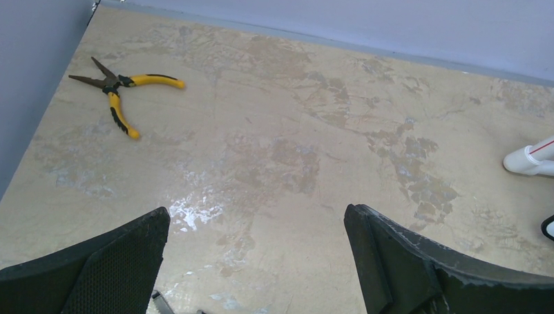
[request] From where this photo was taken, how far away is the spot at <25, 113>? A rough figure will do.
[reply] 16 inches
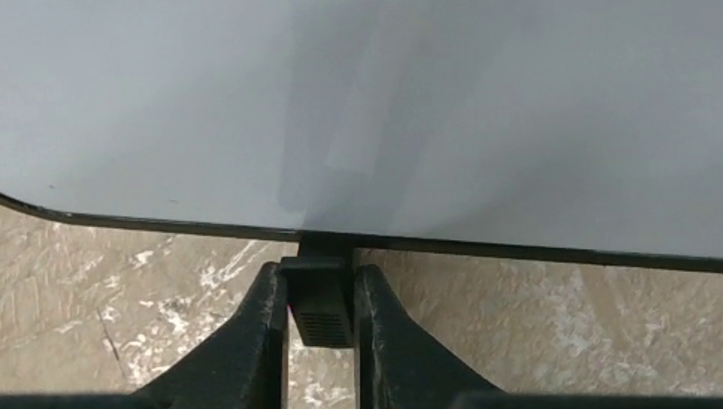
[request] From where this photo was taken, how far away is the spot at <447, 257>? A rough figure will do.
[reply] 6 inches
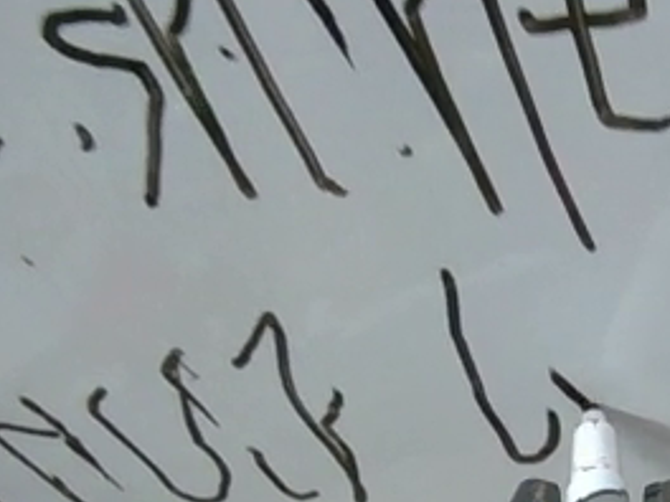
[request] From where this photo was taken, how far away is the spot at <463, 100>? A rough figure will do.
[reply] 7 inches
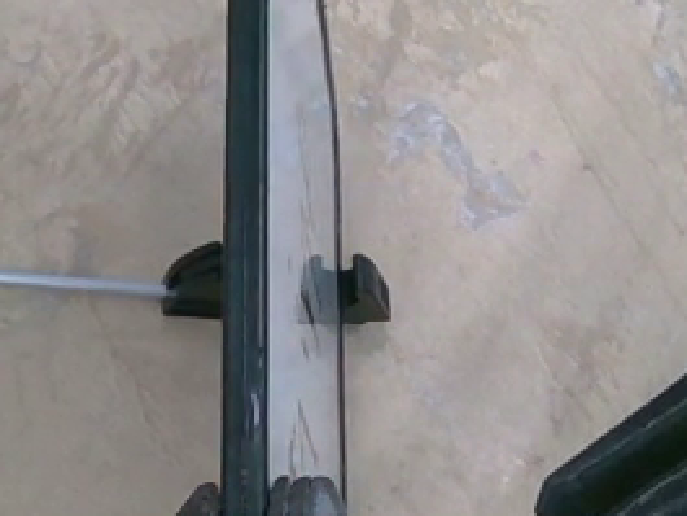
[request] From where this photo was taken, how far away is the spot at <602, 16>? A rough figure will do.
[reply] 19 inches
